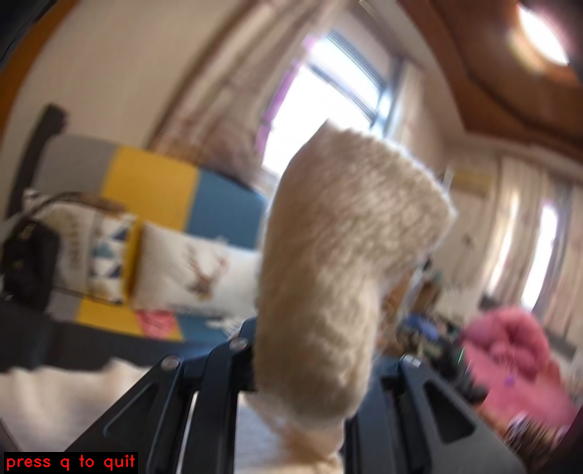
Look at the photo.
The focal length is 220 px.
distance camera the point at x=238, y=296 89 centimetres
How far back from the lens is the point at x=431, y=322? 159 centimetres
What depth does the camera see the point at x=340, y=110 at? 150 centimetres
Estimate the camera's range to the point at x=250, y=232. 106 centimetres
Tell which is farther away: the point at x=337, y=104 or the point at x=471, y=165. the point at x=471, y=165
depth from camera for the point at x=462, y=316 213 centimetres
